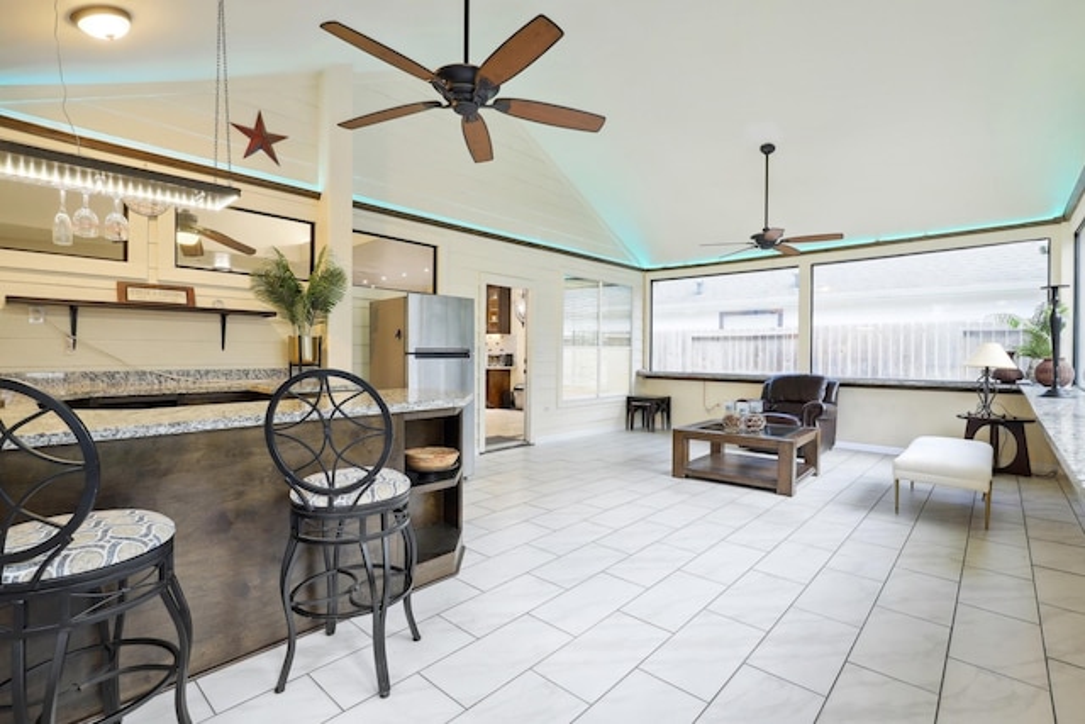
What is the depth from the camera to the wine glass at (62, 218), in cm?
276.6
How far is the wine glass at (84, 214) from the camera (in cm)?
277.7
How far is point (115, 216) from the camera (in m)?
2.97
